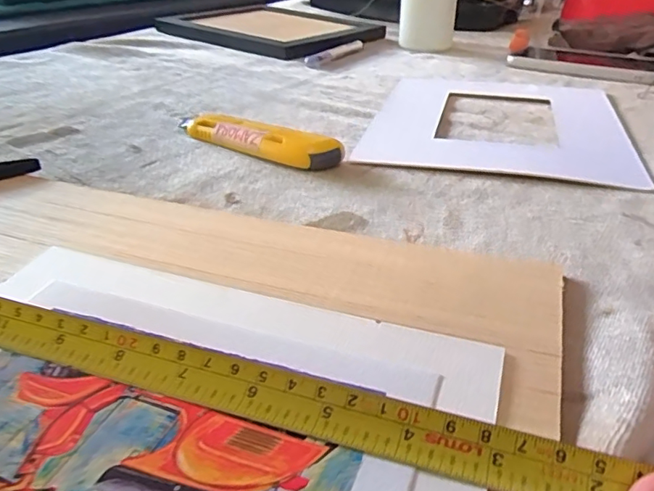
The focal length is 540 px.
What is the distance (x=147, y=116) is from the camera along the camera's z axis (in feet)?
1.491

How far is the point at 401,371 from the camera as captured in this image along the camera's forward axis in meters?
0.181

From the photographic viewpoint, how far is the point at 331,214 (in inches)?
11.75

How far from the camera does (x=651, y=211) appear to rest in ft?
0.968

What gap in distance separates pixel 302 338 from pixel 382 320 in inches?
1.25

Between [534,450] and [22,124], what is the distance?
0.434 m

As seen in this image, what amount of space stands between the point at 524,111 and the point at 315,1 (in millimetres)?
620

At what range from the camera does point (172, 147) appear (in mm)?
392

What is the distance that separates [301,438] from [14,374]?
10.2 cm

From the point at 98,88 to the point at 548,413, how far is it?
19.68 inches

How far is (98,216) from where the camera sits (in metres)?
0.288

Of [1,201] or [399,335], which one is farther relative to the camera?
[1,201]

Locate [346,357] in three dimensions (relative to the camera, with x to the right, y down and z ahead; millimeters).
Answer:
(7, 39, 187)

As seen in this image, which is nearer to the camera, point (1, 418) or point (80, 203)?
point (1, 418)

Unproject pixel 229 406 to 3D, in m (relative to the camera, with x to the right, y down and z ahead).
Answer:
(-0.031, 0.051, 0.169)

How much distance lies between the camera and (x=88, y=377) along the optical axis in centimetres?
18.0

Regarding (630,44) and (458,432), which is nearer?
(458,432)

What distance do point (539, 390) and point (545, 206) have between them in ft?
0.514

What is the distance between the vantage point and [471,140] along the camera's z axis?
0.398 meters

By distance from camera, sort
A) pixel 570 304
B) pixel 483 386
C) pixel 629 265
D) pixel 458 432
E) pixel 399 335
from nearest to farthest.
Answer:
pixel 458 432 < pixel 483 386 < pixel 399 335 < pixel 570 304 < pixel 629 265

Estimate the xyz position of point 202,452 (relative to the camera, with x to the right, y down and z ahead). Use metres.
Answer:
(-0.036, 0.060, 0.153)

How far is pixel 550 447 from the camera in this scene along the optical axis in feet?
0.483

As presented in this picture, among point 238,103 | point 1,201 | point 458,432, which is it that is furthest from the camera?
point 238,103
